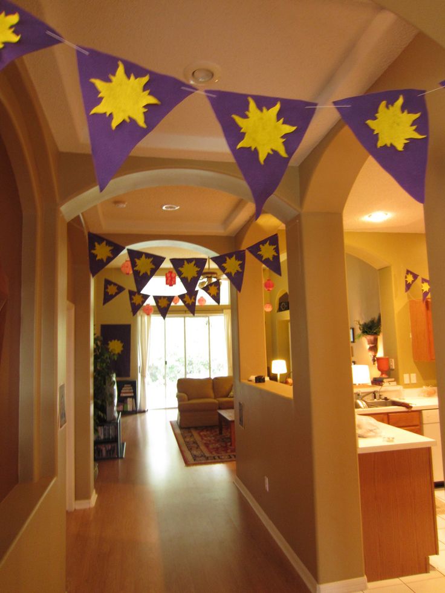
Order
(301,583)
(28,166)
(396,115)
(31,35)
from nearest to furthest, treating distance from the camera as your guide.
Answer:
(31,35) → (396,115) → (28,166) → (301,583)

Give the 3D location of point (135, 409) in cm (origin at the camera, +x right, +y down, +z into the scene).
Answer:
(-196, 253, 965)

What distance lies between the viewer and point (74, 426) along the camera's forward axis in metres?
4.24

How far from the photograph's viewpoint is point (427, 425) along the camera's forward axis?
4.57 m

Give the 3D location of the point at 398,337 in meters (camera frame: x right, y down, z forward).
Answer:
(2.14, 0.49, 5.23)

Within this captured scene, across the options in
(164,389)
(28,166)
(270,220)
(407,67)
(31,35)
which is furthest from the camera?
(164,389)

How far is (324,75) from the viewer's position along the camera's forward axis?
213cm

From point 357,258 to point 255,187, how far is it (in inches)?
233

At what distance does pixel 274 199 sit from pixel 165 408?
8122 millimetres

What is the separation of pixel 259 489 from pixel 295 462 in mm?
1114

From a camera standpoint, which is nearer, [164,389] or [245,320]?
[245,320]

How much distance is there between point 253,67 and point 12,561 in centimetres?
234

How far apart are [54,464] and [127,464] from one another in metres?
3.39

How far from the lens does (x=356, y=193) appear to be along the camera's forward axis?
13.0 ft

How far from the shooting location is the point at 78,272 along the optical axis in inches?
171

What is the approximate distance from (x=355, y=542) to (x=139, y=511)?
2.15 m

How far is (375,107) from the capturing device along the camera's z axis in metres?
1.44

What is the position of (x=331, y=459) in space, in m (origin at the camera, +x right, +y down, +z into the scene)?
(0.70, 1.05, 2.78)

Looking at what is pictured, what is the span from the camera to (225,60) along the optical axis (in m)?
1.99

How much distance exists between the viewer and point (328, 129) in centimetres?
255

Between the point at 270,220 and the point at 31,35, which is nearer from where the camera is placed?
the point at 31,35

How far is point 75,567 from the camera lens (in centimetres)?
308

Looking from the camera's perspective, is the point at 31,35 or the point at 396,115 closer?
the point at 31,35
